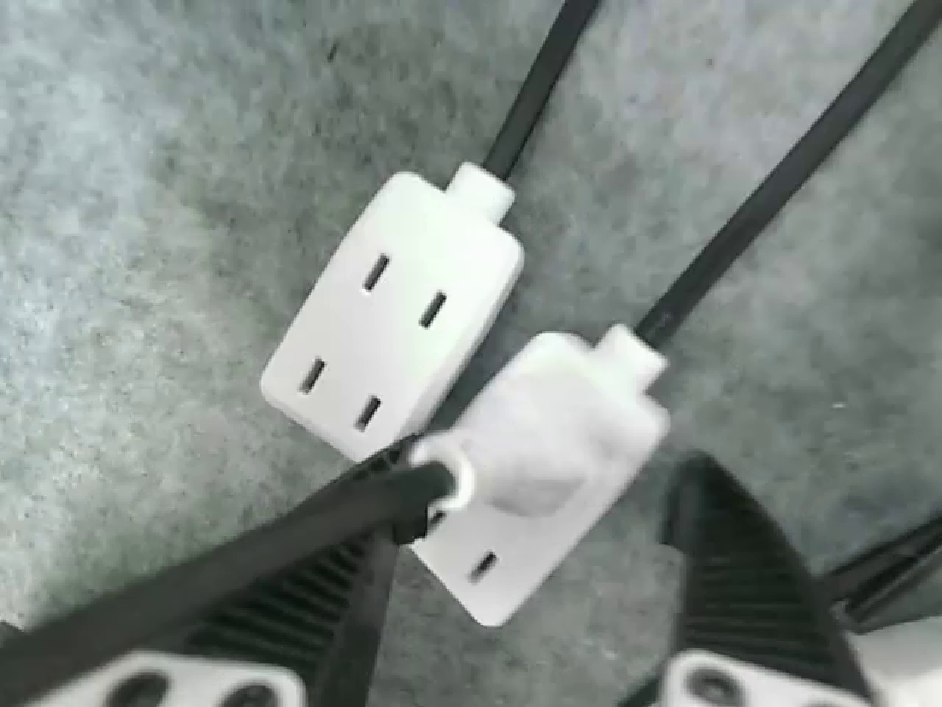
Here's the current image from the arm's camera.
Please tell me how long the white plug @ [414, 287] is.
5.7 centimeters.

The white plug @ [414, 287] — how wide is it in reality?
3.0 centimeters.

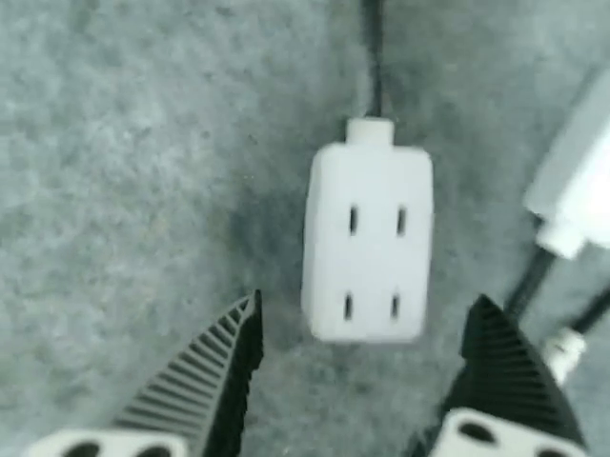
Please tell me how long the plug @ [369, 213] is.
5.8 centimeters.

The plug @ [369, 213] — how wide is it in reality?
3.2 centimeters.

